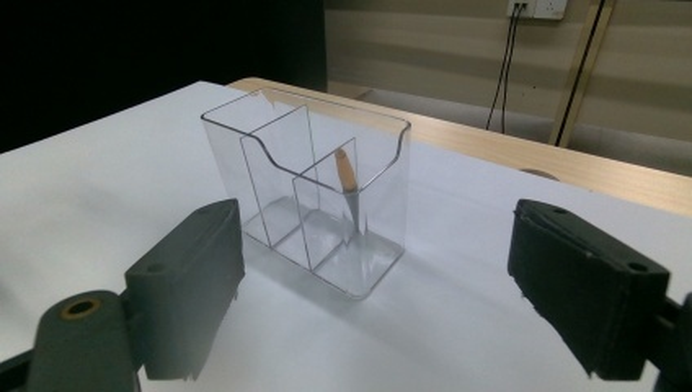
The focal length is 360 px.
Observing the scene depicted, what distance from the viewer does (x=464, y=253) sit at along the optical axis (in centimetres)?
25.0

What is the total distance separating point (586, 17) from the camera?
1.084 m

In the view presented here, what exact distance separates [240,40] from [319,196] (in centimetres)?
123.6

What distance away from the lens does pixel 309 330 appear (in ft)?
0.693

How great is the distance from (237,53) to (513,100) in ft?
3.402

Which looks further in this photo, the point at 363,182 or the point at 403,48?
the point at 403,48

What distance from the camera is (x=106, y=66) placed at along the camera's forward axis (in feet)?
3.430

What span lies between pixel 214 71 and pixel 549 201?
1.225 meters

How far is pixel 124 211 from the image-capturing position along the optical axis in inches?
12.72

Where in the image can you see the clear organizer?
(315, 200)

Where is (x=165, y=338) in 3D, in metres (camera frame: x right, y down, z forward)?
(-0.033, 0.027, 0.065)

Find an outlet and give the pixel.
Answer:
[537,7]

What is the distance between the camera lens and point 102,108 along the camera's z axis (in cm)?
108.3

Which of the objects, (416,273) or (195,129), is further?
(195,129)

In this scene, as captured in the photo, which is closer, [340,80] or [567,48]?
[567,48]

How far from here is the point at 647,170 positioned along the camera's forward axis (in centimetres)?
34.3

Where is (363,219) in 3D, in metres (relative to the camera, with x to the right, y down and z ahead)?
(0.010, 0.013, 0.192)

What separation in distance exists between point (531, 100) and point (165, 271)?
1.485 meters

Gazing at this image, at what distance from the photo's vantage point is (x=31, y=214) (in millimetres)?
330
